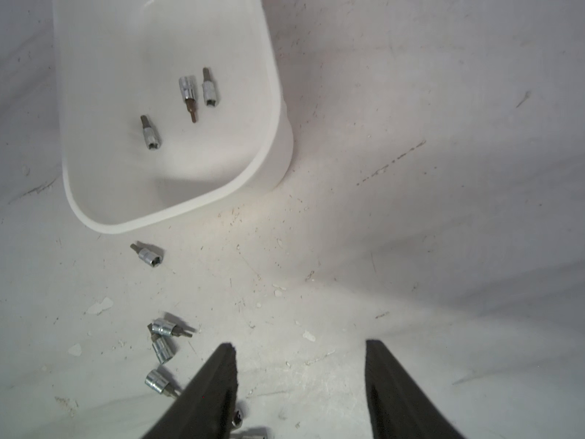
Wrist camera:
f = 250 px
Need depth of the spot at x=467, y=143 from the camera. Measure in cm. about 16.2 centimetres
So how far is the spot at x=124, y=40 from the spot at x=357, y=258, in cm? about 29.7 centimetres
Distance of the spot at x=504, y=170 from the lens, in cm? about 15.5 centimetres
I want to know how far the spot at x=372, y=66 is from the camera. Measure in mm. about 185 millimetres
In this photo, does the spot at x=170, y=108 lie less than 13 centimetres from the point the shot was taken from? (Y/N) N
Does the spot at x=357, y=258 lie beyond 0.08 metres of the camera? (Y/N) Y
